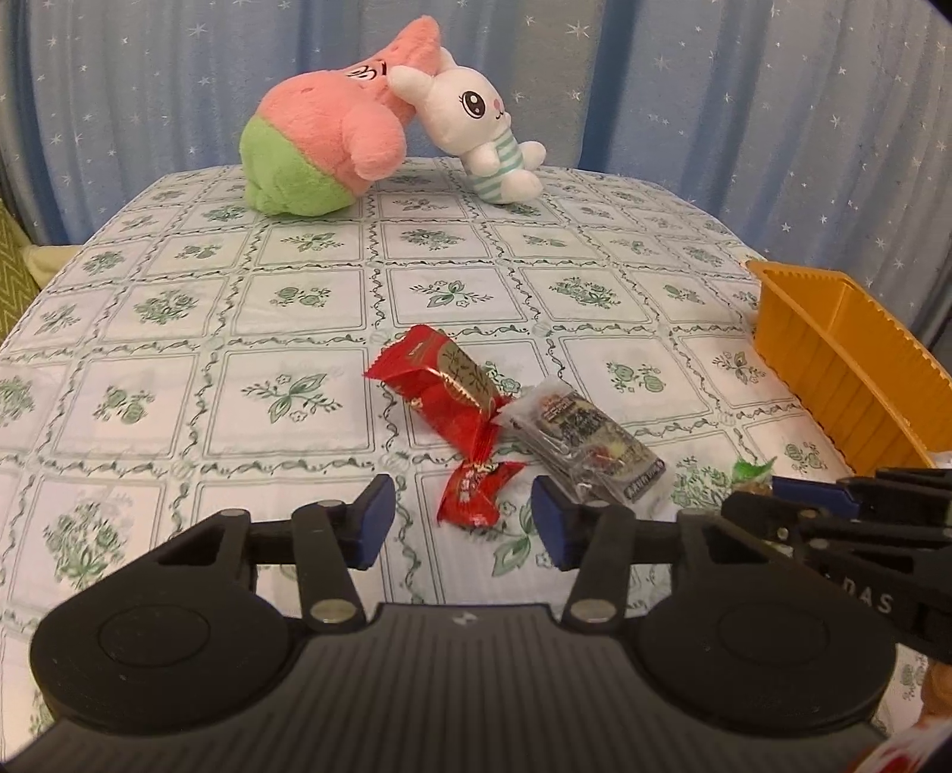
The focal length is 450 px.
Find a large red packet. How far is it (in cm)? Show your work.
Location: (444, 384)
Edges: (392, 344), (498, 432)
Size in pixels = √((498 - 392)² + (432 - 344)²) = 138 px
Physical size ≈ 6.2 cm
Depth = focal length · physical size / size in pixels = 450 · 6.2 / 138 = 20.2 cm
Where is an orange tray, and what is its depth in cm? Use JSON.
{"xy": [833, 363], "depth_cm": 21.6}
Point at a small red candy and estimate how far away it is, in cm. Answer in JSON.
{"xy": [476, 491], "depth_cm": 17.0}
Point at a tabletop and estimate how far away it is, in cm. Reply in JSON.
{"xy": [298, 286], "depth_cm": 28.1}
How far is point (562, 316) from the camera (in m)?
0.290
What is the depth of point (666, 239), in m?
0.439
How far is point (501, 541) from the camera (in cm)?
17.1
